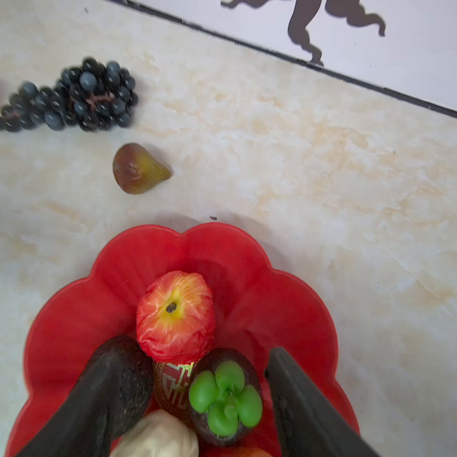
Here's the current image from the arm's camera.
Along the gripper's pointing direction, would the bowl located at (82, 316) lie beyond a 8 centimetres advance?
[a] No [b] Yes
b
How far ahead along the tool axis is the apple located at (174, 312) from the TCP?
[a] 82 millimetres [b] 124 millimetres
a
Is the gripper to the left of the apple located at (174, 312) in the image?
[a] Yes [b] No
b
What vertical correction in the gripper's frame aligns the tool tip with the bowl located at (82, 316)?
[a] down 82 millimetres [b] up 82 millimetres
a
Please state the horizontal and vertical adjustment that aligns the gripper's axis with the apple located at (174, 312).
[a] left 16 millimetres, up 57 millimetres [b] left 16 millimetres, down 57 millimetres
b
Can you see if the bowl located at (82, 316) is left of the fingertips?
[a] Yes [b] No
a
